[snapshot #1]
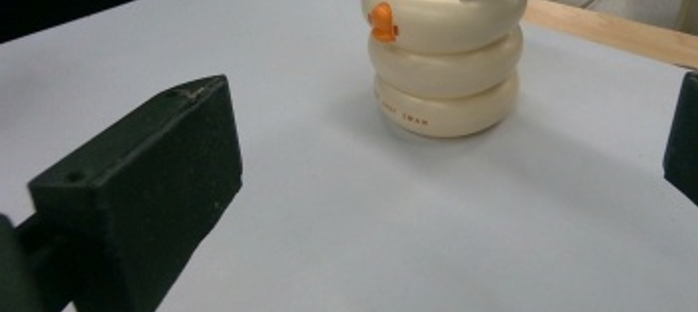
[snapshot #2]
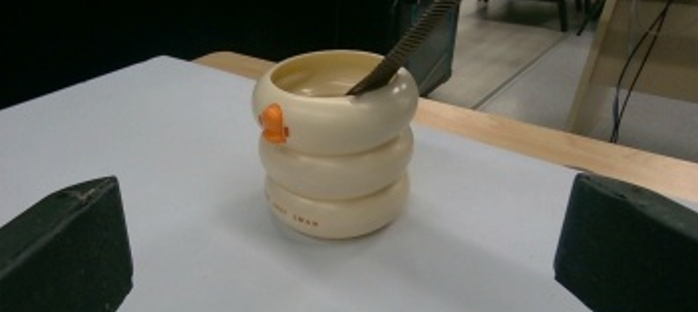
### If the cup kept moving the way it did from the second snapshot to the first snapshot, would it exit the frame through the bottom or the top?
The top.

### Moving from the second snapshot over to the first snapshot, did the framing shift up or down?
Down.

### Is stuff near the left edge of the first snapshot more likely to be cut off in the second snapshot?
Yes.

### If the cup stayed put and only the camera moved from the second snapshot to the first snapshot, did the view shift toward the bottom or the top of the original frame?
The bottom.

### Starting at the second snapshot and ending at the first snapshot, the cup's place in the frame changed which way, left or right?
Right.

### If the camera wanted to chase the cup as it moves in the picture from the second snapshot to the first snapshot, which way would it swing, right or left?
Right.

